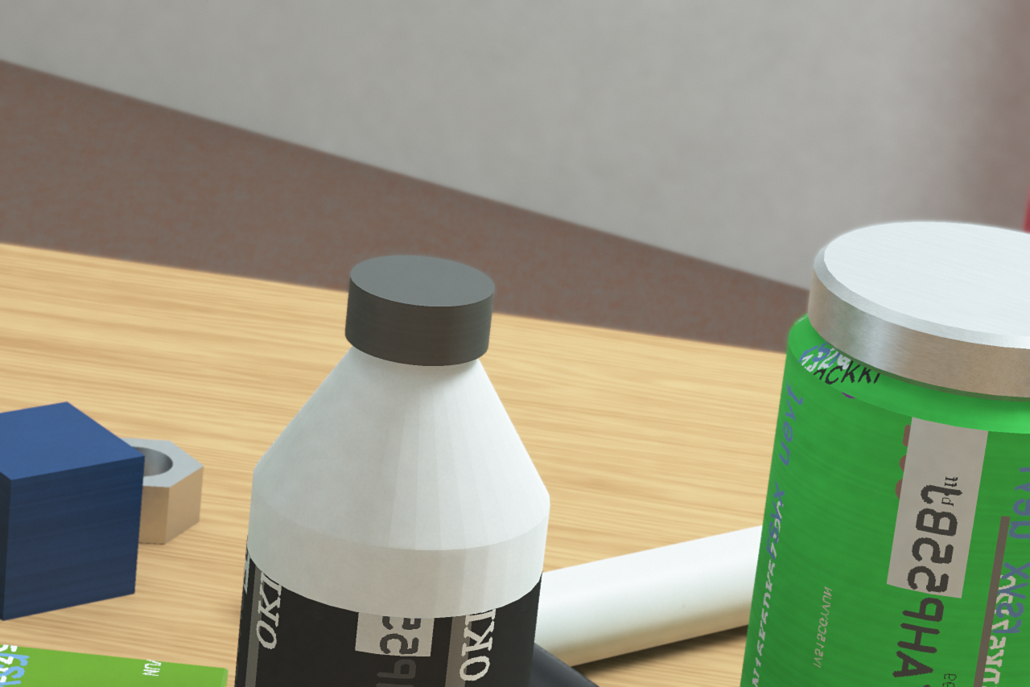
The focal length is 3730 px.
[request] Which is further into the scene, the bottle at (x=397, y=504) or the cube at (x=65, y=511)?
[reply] cube
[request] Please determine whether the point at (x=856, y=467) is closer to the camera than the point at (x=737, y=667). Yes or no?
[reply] Yes
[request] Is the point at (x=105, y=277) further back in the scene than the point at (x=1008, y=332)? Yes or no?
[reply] Yes
